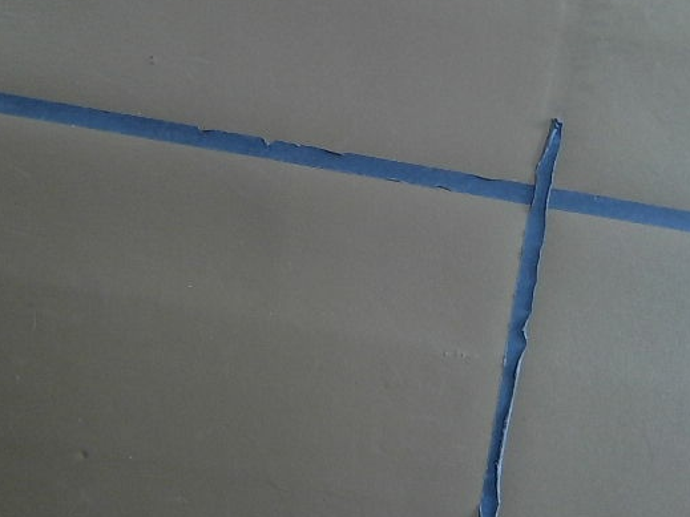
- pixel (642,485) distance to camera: 295 mm
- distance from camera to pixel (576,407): 296 mm
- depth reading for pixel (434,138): 303 mm
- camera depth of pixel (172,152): 303 mm
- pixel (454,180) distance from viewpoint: 302 mm
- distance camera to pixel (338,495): 295 mm
